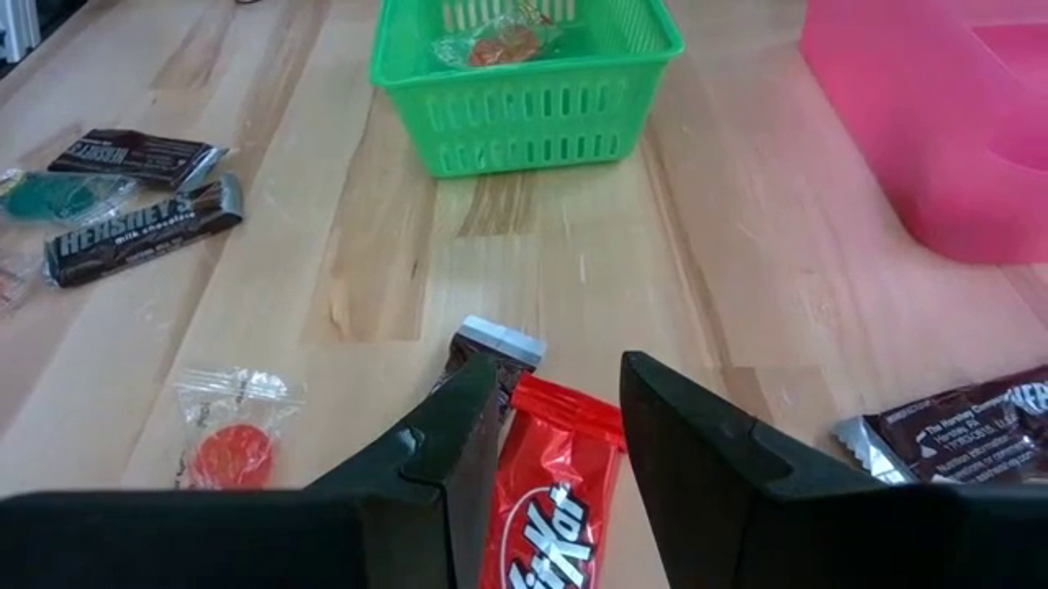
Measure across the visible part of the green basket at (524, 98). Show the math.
Actual span: about 10.0 cm
Edges: (382, 89), (655, 89)
Apparent span = 655 - 382 = 273 px
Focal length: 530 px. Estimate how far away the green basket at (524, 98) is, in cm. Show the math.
Depth = focal length * actual span / apparent span = 530 * 10.0 / 273 = 19.4 cm
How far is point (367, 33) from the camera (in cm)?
32.9
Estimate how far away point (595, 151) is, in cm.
22.6
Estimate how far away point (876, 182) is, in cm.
21.9
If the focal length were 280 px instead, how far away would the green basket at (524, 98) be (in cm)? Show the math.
Depth = focal length * actual span / apparent span = 280 * 10.0 / 273 = 10.3 cm
